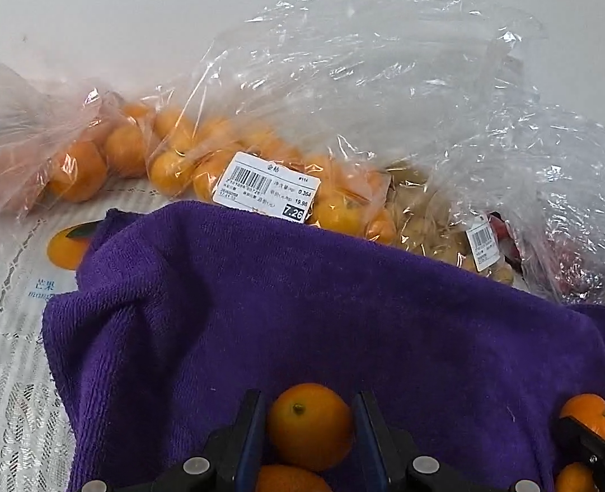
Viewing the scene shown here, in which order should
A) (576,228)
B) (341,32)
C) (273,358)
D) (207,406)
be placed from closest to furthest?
(207,406) < (273,358) < (341,32) < (576,228)

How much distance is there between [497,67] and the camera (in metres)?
0.245

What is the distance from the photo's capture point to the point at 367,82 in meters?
0.232

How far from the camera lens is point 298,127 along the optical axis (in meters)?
0.225

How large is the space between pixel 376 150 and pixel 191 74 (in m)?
0.142

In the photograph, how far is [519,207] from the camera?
24.0 centimetres

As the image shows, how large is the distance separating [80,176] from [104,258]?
9.3cm

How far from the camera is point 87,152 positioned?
182mm

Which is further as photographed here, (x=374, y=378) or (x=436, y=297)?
(x=436, y=297)

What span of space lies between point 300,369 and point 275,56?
0.201 m

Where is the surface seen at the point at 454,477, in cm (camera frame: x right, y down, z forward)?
(3.6, 5.2, 6.1)

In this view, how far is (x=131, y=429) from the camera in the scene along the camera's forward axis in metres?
0.094

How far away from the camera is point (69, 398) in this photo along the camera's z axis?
0.098 metres

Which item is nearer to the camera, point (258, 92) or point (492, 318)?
point (492, 318)

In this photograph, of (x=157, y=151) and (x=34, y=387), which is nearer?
(x=34, y=387)

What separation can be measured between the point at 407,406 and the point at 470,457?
0.046 m

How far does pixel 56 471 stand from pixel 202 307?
0.327ft

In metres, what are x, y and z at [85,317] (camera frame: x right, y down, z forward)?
(-0.075, 0.021, 0.100)

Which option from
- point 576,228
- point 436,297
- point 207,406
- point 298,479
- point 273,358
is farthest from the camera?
point 576,228

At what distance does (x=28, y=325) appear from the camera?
12.5 cm

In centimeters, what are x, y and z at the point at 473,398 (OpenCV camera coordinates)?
(9.7, 8.2, 16.2)

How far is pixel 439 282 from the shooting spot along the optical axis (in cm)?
18.5
